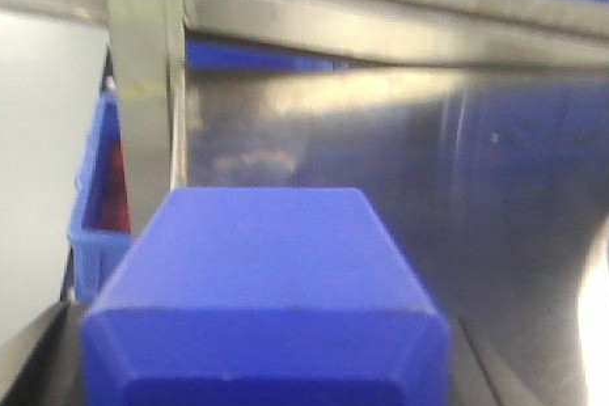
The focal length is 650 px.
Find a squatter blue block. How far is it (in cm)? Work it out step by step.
Position in the image: (266, 339)
Opposite edges: (85, 373), (445, 373)
Apparent span = 445 - 85 = 360 px
True span ≈ 4.2 cm
Depth = focal length * true span / apparent span = 650 * 4.2 / 360 = 7.6 cm
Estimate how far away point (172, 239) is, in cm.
10.6
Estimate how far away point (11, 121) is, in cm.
172.6
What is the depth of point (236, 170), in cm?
45.7
